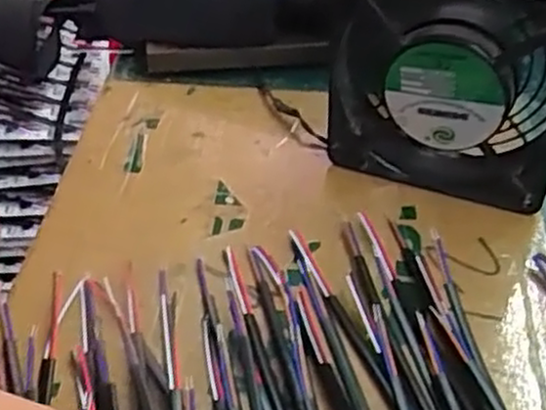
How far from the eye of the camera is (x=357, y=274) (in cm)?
34.8

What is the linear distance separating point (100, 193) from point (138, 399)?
0.147 m

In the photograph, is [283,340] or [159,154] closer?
[283,340]

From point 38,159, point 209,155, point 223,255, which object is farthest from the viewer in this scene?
point 38,159

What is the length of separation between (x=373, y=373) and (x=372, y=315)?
0.032m

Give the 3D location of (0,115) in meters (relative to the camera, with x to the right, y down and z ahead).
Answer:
(-0.201, -0.066, 0.563)

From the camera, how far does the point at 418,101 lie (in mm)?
362

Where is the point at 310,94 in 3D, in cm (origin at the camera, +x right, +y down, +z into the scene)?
(2.4, -7.1, 47.1)

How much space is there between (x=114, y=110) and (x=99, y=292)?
153 mm

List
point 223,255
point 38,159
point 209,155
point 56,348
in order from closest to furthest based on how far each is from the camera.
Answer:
point 56,348 → point 223,255 → point 209,155 → point 38,159

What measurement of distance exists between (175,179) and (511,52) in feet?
0.626

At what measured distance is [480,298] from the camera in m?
0.341

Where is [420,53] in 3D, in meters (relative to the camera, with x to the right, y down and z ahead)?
(0.071, -0.072, 0.345)

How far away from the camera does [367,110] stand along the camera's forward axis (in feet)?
1.371

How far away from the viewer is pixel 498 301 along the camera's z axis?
339 mm

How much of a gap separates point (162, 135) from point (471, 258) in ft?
0.640

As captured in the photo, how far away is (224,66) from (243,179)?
0.342 feet

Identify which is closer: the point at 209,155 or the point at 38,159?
the point at 209,155

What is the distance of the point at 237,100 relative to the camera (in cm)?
46.9

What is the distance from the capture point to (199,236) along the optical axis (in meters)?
0.377

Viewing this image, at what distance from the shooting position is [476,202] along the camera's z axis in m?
0.387

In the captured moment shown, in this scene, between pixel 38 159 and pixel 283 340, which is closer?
pixel 283 340

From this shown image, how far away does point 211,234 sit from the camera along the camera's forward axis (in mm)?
380
